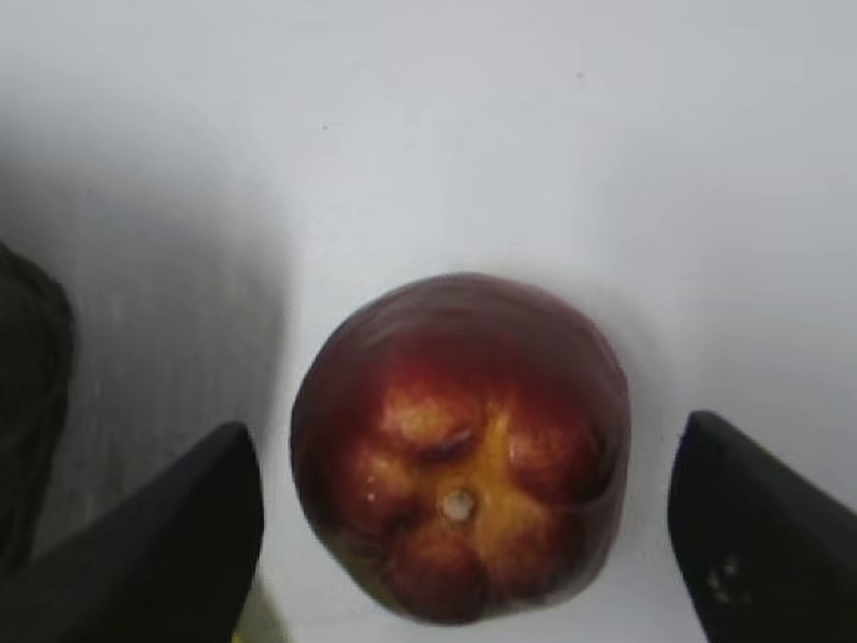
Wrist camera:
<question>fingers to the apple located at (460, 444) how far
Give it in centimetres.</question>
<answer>The apple located at (460, 444) is 1.7 cm away.</answer>
